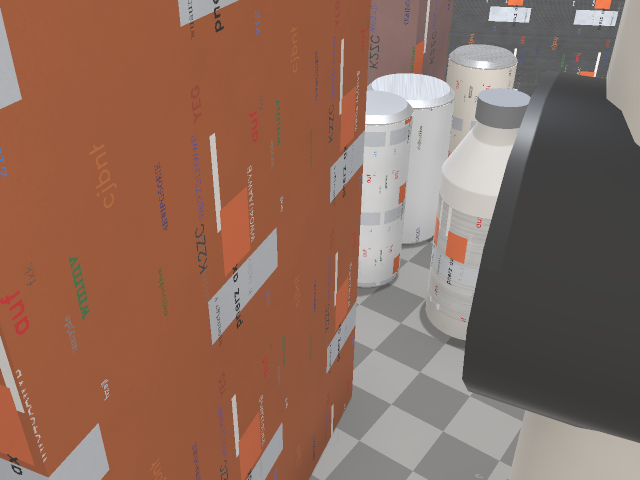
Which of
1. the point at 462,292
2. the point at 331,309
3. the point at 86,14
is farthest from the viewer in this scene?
the point at 462,292

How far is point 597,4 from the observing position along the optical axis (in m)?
2.55

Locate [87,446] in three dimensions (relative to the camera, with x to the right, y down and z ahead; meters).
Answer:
(-0.055, 0.049, 0.162)

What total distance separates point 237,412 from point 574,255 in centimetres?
14.0

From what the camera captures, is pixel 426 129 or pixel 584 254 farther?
pixel 426 129

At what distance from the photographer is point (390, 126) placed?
42.6cm

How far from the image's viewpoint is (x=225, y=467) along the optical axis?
0.802 feet

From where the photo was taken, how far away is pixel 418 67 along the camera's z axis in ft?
1.83

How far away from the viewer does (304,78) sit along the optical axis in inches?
9.25

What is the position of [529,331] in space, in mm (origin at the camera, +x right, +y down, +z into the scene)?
(49, 21, 158)

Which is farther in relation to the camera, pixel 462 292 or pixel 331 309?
pixel 462 292

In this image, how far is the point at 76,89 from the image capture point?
0.13 m

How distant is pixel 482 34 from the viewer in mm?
2656

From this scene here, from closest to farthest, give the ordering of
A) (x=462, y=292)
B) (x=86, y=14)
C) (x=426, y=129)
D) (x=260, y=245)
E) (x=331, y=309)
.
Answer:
1. (x=86, y=14)
2. (x=260, y=245)
3. (x=331, y=309)
4. (x=462, y=292)
5. (x=426, y=129)

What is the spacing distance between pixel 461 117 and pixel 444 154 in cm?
4.8

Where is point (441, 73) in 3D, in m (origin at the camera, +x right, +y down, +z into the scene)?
(0.109, -0.149, 0.608)

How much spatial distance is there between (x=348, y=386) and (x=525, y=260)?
0.827 feet

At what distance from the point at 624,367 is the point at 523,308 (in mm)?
25

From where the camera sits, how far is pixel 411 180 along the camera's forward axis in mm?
510

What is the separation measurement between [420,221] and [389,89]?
105 millimetres

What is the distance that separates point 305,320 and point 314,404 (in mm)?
62

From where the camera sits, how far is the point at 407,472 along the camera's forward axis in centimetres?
36.0
